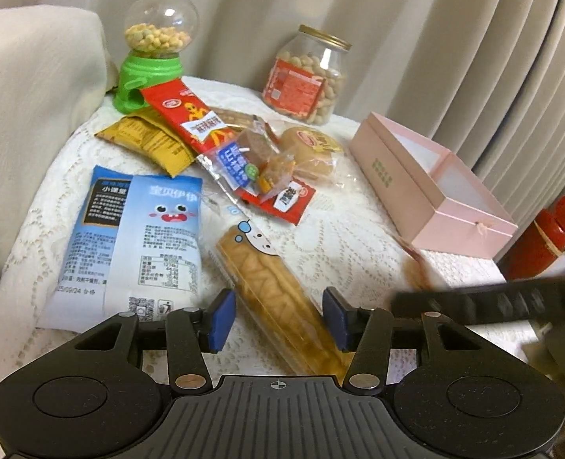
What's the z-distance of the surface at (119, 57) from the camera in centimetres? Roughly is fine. around 35 cm
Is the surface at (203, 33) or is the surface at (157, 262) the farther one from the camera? the surface at (203, 33)
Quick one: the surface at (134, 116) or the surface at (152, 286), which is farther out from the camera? the surface at (134, 116)
